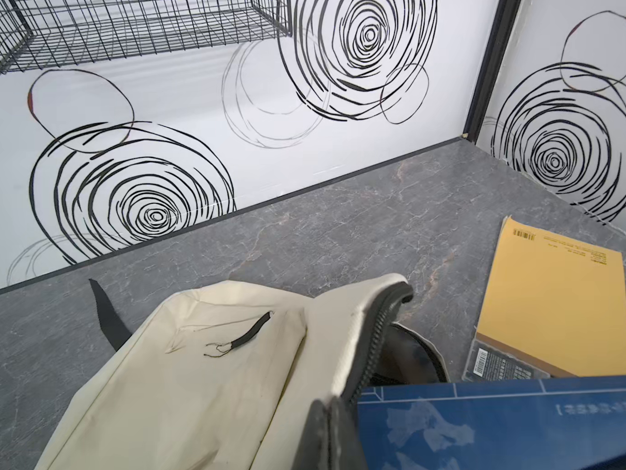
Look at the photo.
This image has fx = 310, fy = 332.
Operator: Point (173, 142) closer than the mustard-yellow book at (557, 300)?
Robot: No
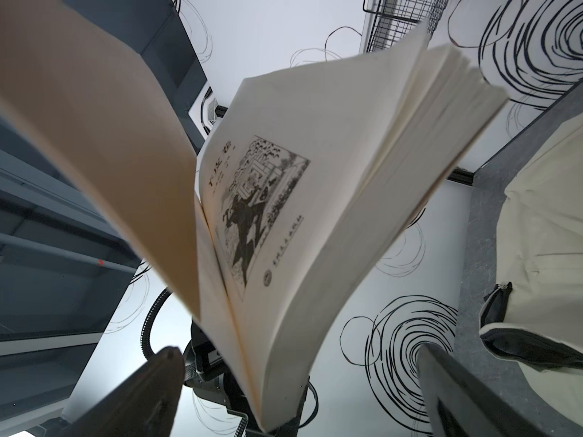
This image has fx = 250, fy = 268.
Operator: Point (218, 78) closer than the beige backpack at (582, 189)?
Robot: No
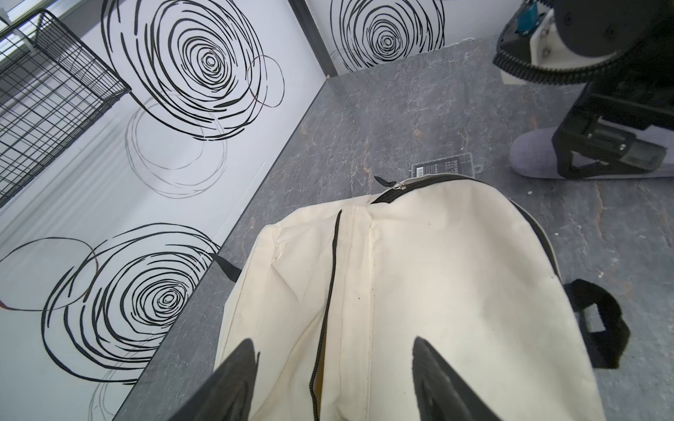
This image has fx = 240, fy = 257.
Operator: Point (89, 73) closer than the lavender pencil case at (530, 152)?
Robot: No
